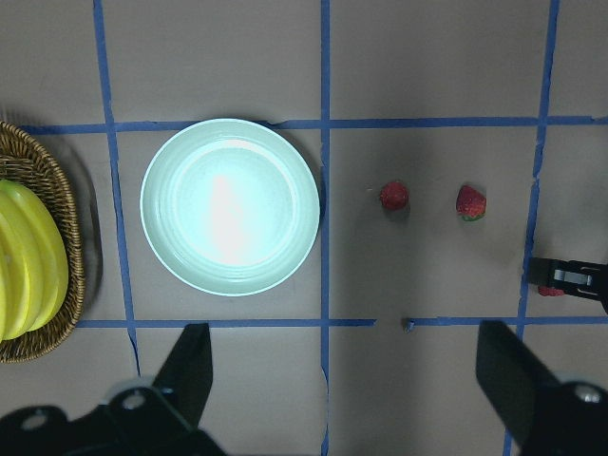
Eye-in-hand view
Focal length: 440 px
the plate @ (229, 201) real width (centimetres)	19.5
